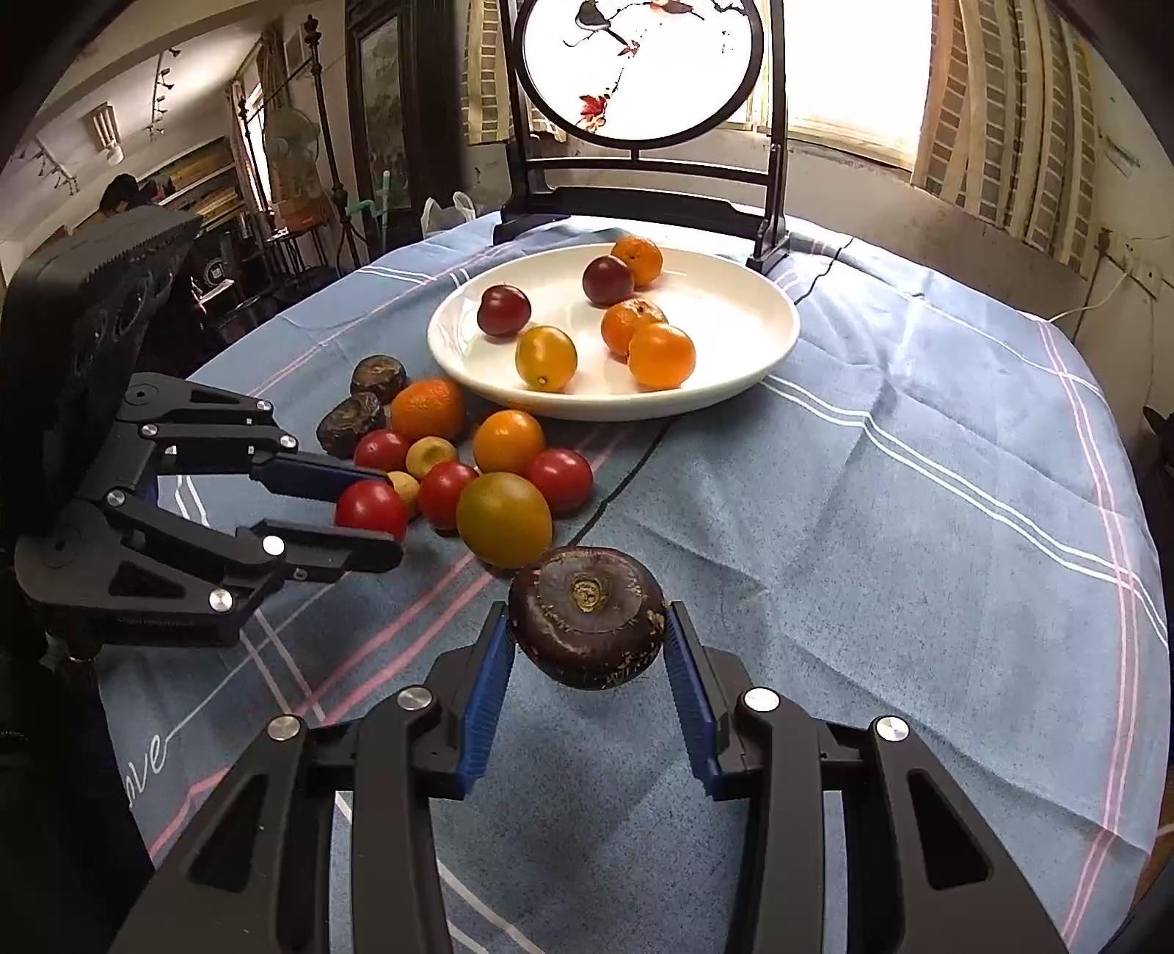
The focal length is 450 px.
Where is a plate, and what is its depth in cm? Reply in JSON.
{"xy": [739, 319], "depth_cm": 30.6}
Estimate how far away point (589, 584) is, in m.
0.117
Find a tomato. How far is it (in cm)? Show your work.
Pixel: (564, 478)
Opposite edges: (542, 451), (583, 504)
Size in the image = √((583 - 542)² + (504 - 451)²) = 67 px
Actual size ≈ 3.0 cm
Distance = focal length × actual size / size in the image = 450 × 3.0 / 67 = 20.1 cm
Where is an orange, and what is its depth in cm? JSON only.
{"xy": [430, 409], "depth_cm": 22.4}
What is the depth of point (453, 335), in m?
0.295
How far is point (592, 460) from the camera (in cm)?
23.0
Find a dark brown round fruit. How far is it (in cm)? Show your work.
Pixel: (585, 607)
Opposite edges: (509, 618), (665, 618)
Size in the image = 665 - 509 = 156 px
Actual size ≈ 4.0 cm
Distance = focal length × actual size / size in the image = 450 × 4.0 / 156 = 11.5 cm
